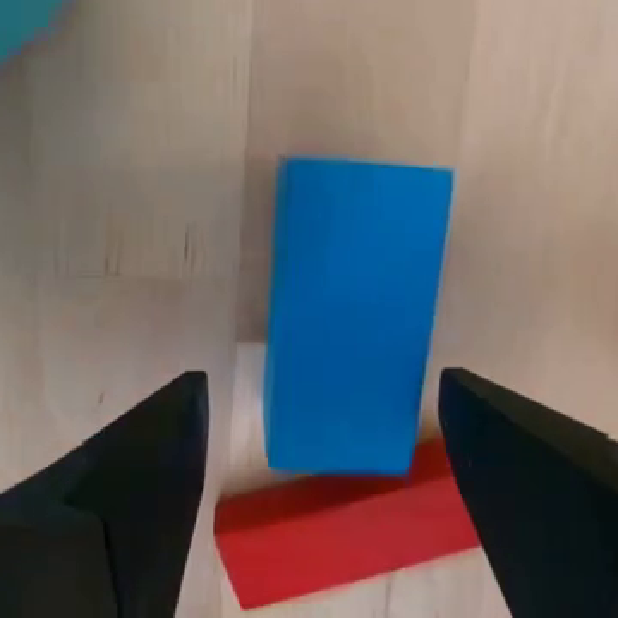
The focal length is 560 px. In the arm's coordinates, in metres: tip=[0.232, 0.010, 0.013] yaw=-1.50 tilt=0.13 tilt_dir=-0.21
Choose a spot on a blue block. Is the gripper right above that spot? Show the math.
Blue block: pixel (357, 318)
Spot straight below the gripper: (318, 401)
Offset right in the image ≈ 0.007 m
Offset up in the image ≈ 0.017 m
Image right, in the arm's axes = (cos(yaw), sin(yaw)) = (cos(-1.50), sin(-1.50)) = (0.071, -0.997)
Image up, in the arm's axes = (-sin(yaw), cos(yaw)) = (0.997, 0.071)
Move = offset right · image right + offset up · image up = 0.007 · (0.071, -0.997) + 0.017 · (0.997, 0.071) = (0.017, -0.006) m
Goal = tip + move = (0.232, 0.010) + (0.017, -0.006) = (0.249, 0.004) m
Distance to move = √(0.017² + (-0.006)²) = 0.018 m
Lined up (within 0.02 m)? 0.018 < 0.02, so yes
